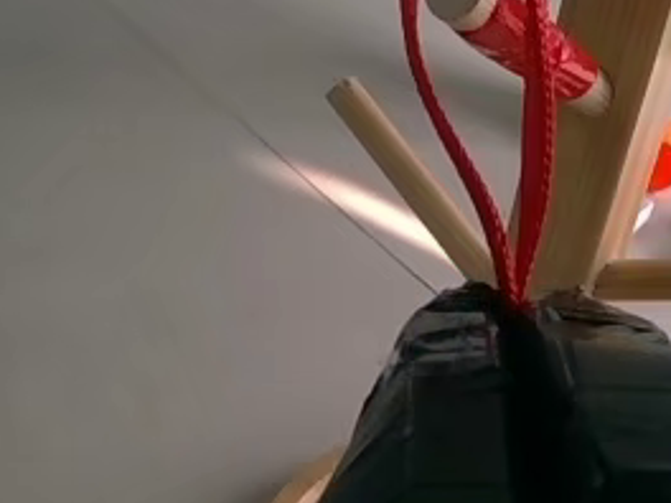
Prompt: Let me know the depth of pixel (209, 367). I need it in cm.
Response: 36 centimetres.

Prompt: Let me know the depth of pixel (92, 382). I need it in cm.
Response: 34 centimetres.

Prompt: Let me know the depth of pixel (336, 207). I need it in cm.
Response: 46 centimetres.

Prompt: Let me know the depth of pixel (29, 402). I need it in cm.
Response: 33 centimetres.

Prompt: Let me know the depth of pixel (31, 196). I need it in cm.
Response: 43 centimetres.

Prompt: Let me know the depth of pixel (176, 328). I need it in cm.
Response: 37 centimetres.

